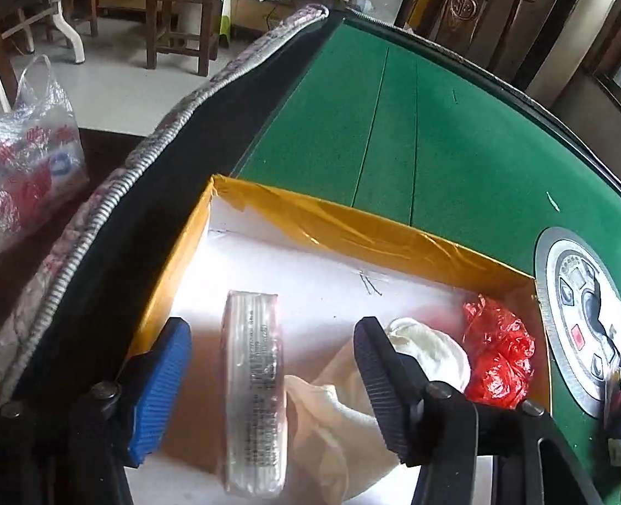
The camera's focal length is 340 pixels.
am i right that the spot at pixel column 229, row 503 is further from camera than the spot at pixel column 500, row 76 No
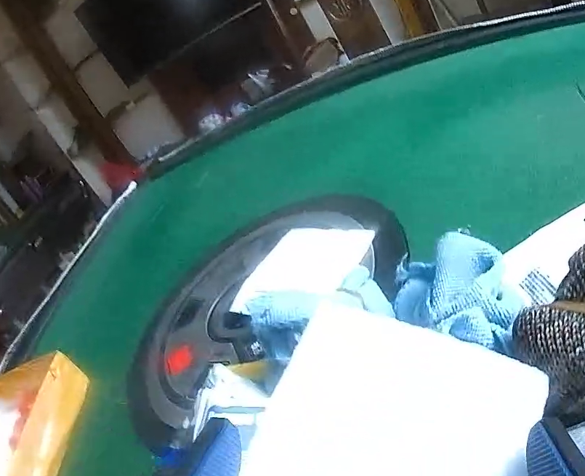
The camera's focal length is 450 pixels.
am i right that the spot at pixel column 373, row 217 is further from camera than the spot at pixel column 536, row 466 Yes
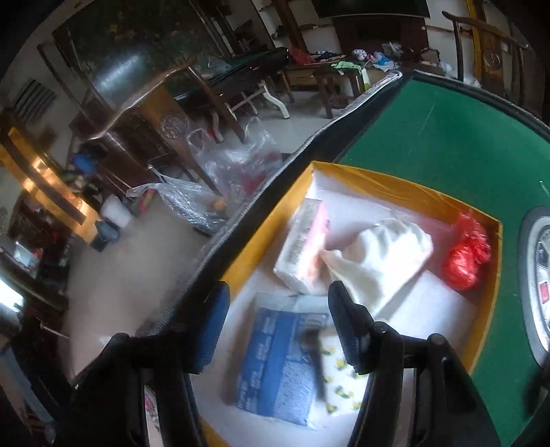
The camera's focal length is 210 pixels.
am i right that the spot at pixel column 149, row 238 is further from camera than the spot at pixel column 344, row 130 Yes
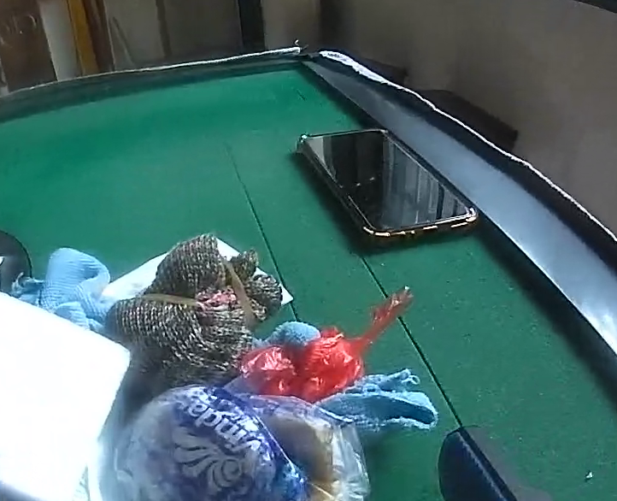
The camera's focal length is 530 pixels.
am i right that the spot at pixel column 86, row 164 is further from camera than the spot at pixel column 442, row 84 No
